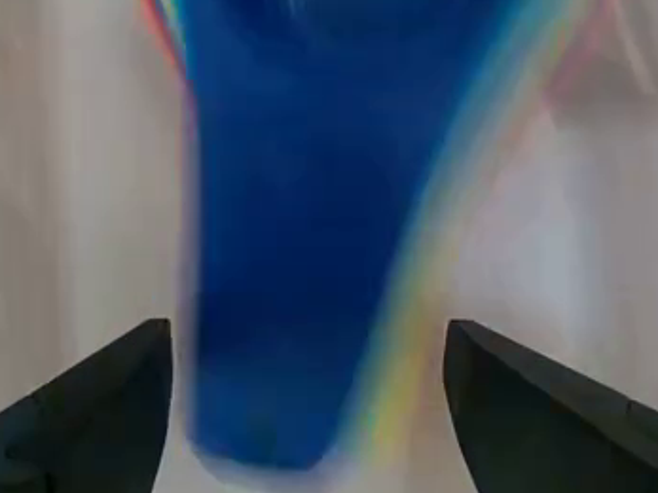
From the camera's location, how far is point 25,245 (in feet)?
0.539

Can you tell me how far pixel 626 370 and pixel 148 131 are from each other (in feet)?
0.449

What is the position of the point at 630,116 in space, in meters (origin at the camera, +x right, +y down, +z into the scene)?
(0.074, -0.032, 0.163)

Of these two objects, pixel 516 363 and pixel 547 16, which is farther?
pixel 547 16

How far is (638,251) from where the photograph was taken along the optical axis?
0.161m

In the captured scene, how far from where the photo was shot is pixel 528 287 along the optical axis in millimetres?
161

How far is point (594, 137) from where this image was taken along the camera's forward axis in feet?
0.534

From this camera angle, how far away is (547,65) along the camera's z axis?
6.46 inches

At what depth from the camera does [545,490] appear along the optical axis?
3.13 inches

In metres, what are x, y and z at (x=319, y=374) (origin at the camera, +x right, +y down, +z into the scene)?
(-0.003, 0.031, 0.152)

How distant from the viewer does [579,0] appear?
16.5 cm

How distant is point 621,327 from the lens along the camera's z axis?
16.0cm

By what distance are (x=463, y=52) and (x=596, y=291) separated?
2.65 inches

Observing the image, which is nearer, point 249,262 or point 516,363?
point 516,363

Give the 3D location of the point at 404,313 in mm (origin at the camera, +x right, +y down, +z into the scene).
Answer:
(19, 17, 161)

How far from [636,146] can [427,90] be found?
5.5cm

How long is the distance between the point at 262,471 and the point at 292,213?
0.218ft

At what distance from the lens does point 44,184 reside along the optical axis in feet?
0.542

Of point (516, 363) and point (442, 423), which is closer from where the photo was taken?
point (516, 363)

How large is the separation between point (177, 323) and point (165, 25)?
8.2 cm

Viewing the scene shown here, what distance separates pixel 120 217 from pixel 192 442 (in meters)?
0.064
